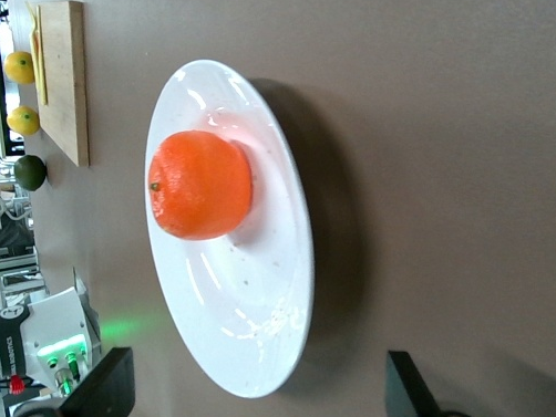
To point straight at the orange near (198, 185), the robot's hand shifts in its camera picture up.
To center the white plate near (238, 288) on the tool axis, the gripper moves 28 mm to the left and 23 mm down.
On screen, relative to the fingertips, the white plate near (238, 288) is higher.
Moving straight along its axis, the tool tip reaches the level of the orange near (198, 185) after 104 mm.
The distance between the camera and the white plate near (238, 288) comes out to 326 mm.
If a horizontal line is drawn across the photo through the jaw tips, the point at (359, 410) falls below it.
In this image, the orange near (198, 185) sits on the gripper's left.
